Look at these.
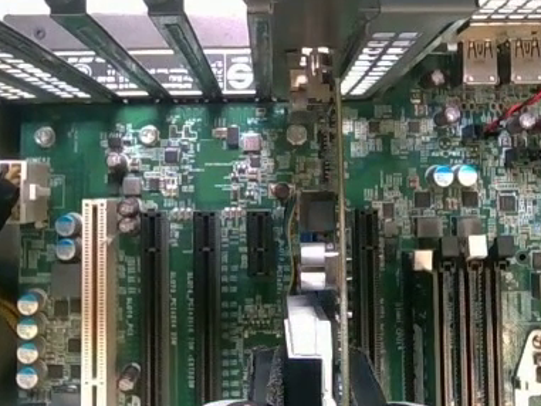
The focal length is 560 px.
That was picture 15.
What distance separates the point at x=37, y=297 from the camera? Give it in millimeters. 218 millimetres.
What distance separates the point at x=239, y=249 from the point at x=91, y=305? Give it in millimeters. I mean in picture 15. 59 millimetres.
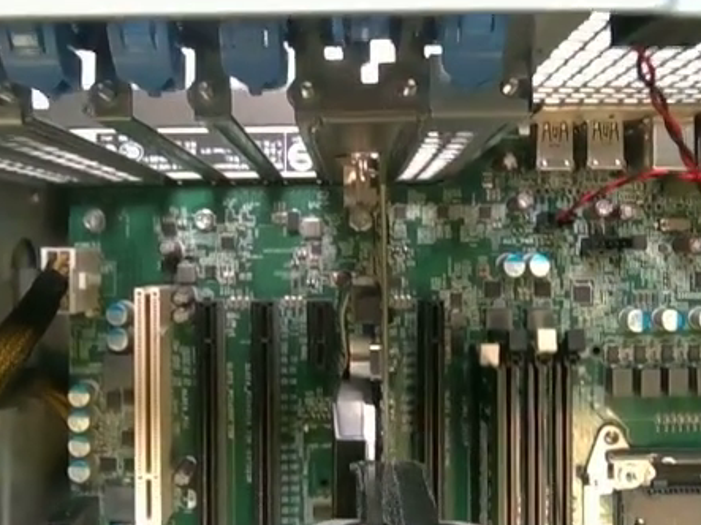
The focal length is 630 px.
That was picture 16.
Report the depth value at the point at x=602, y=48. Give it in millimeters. 147 millimetres.
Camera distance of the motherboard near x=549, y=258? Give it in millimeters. 235 millimetres.
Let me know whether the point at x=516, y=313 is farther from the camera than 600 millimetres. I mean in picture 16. No.
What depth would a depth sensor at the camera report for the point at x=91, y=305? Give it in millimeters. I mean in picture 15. 212 millimetres.
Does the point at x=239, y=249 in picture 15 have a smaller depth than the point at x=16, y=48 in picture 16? No.
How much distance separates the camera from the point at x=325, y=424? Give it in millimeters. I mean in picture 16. 236 millimetres.
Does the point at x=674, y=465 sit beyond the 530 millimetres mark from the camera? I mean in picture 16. No.
